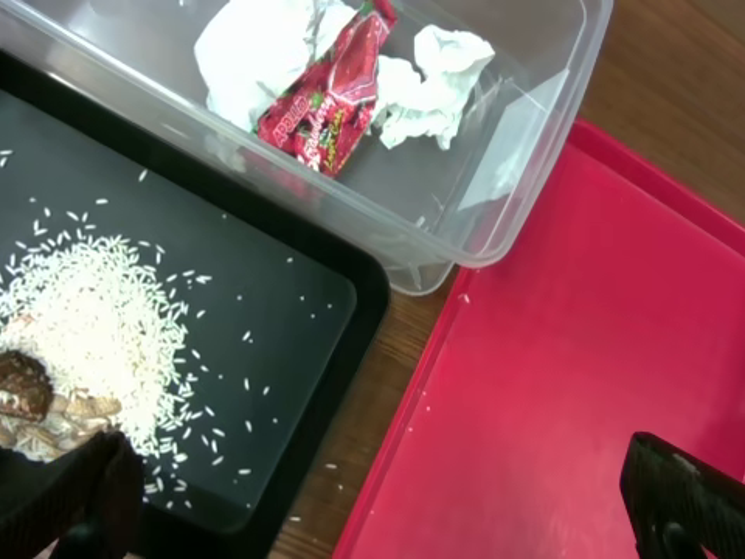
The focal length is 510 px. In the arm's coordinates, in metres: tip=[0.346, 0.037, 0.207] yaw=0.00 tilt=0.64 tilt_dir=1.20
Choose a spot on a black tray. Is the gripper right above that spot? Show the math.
Black tray: at (275, 342)
Where the gripper would land: (288, 382)
Offset right in the image ≈ -0.008 m
Offset up in the image ≈ 0.024 m
Image right, in the arm's axes = (cos(yaw), sin(yaw)) = (cos(0.00), sin(0.00)) = (1.000, 0.000)
Image up, in the arm's axes = (-sin(yaw), cos(yaw)) = (0.000, 1.000)
Move = offset right × image right + offset up × image up = -0.008 × (1.000, 0.000) + 0.024 × (0.000, 1.000) = (-0.008, 0.024) m
Goal = tip + move = (0.346, 0.037) + (-0.008, 0.024) = (0.338, 0.061) m
Length of the move = √((-0.008)² + 0.024²) = 0.025 m
Lined up (within 0.02 m)? 0.025 ≥ 0.02, so no
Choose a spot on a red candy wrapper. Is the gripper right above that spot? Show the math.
Red candy wrapper: at (337, 100)
Where the gripper would land: (288, 382)
Offset right in the image ≈ 0.022 m
Offset up in the image ≈ 0.169 m
Image right, in the arm's axes = (cos(yaw), sin(yaw)) = (cos(0.00), sin(0.00)) = (1.000, 0.000)
Image up, in the arm's axes = (-sin(yaw), cos(yaw)) = (0.000, 1.000)
Move = offset right × image right + offset up × image up = 0.022 × (1.000, 0.000) + 0.169 × (0.000, 1.000) = (0.022, 0.169) m
Goal = tip + move = (0.346, 0.037) + (0.022, 0.169) = (0.368, 0.206) m
Length of the move = √(0.022² + 0.169²) = 0.170 m
Lined up (within 0.02 m)? 0.170 ≥ 0.02, so no
